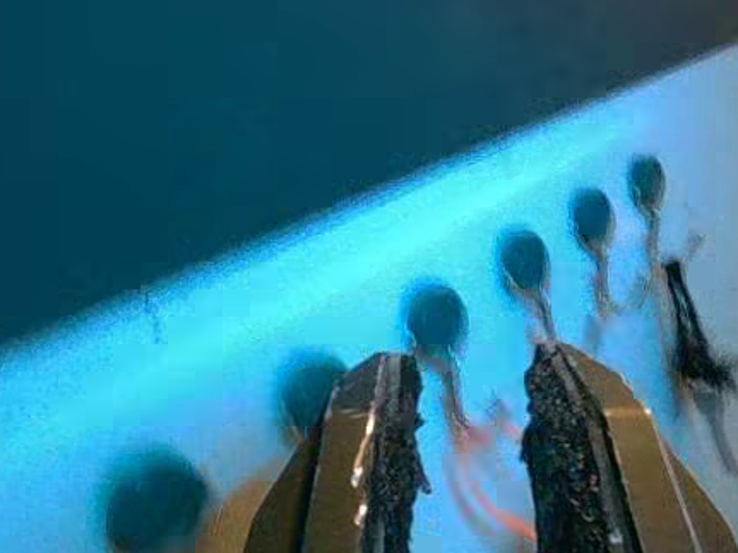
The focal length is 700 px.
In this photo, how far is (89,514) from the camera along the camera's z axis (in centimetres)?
12.3

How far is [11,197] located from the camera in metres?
0.120

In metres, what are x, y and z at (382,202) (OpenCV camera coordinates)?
(0.003, -0.018, 0.169)

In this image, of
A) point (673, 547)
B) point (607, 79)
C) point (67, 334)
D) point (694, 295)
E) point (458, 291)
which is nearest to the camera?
point (673, 547)

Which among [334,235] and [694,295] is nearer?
[334,235]

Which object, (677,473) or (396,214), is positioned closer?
(677,473)

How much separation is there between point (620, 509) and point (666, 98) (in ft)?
0.732

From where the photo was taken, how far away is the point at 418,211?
17.6 centimetres

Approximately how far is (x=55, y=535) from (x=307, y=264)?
71 mm

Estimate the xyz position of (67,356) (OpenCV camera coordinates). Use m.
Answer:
(-0.053, 0.014, 0.123)

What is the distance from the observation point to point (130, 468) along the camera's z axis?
0.128 metres

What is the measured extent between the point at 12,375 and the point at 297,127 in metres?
0.076

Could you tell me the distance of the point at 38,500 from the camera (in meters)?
0.118

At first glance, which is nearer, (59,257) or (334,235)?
(59,257)

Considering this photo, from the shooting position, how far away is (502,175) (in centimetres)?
19.7

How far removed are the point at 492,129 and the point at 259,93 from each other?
7.4 centimetres

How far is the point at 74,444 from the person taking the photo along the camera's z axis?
12.3cm

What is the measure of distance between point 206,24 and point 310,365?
74mm

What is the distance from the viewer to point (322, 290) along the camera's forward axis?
0.513 feet

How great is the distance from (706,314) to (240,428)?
0.670 feet

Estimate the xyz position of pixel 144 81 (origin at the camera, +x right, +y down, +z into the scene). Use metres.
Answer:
(-0.043, -0.037, 0.135)

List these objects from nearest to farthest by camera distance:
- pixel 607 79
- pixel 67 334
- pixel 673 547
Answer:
1. pixel 673 547
2. pixel 67 334
3. pixel 607 79

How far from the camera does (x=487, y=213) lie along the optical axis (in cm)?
19.2
